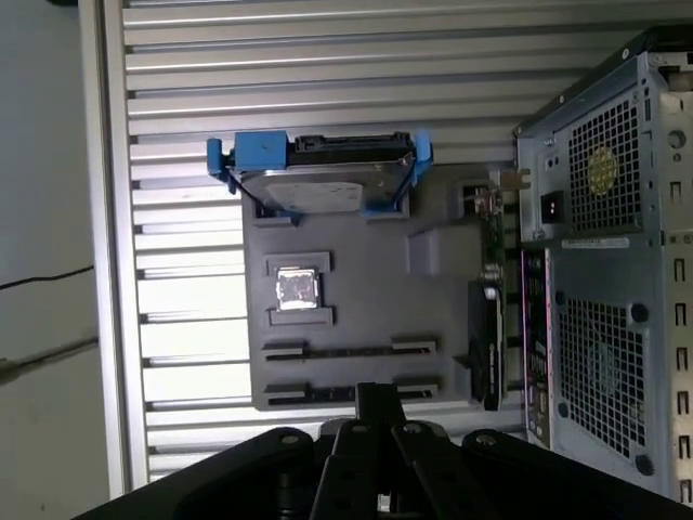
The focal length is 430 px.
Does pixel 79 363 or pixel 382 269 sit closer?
pixel 382 269

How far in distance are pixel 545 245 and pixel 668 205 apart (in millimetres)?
120

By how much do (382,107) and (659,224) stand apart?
0.240m

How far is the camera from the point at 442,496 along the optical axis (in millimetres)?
79

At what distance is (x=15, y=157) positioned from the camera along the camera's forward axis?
1174mm

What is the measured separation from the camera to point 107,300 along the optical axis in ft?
1.226

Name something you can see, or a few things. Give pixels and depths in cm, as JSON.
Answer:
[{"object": "ram", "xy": [347, 350], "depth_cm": 36.9}, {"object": "slatted metal worktop", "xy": [325, 65], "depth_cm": 37.6}, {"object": "grey plastic holder", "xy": [357, 249], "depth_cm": 36.9}]

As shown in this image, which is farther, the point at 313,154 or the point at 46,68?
the point at 46,68

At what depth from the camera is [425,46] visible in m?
0.377

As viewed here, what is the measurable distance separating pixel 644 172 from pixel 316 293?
23.9 cm

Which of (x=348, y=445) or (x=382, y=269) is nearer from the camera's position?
(x=348, y=445)

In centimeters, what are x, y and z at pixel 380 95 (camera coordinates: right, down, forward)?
(2.9, -14.9, 37.7)

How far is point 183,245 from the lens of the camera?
37.6cm

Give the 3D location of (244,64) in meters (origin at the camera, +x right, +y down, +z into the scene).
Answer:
(-0.091, -0.177, 0.375)

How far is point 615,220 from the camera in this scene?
265 millimetres

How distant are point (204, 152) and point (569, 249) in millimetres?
304

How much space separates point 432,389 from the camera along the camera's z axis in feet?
1.152

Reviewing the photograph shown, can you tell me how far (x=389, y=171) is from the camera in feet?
0.777
